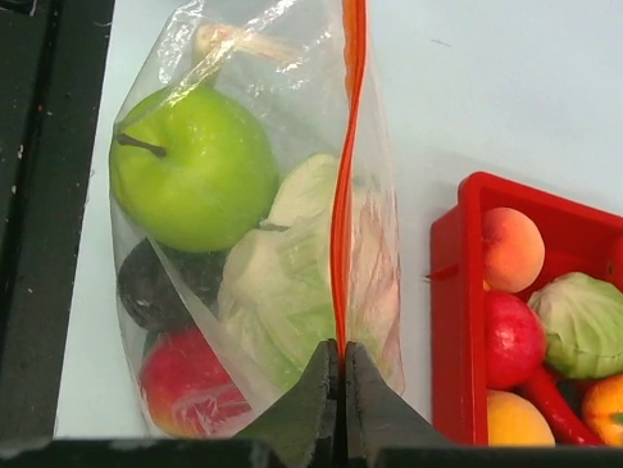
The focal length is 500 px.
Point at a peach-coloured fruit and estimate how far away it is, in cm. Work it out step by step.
Location: (513, 241)
Edges: (512, 210), (515, 292)
Apparent span = √((515 − 512)² + (292 − 210)²) = 82 px
Actual span ≈ 6.8 cm
Depth = focal length × actual span ÷ apparent span = 500 × 6.8 ÷ 82 = 41.5 cm
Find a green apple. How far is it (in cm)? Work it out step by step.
Location: (194, 169)
Edges: (133, 108), (253, 228)
Apparent span = √((253 − 133)² + (228 − 108)²) = 170 px
Actual span ≈ 7.6 cm
Depth = focal length × actual span ÷ apparent span = 500 × 7.6 ÷ 170 = 22.4 cm
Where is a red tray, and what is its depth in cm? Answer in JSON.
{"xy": [578, 234], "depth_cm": 47.9}
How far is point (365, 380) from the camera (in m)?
0.110
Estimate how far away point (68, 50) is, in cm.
37.1
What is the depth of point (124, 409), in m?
0.327
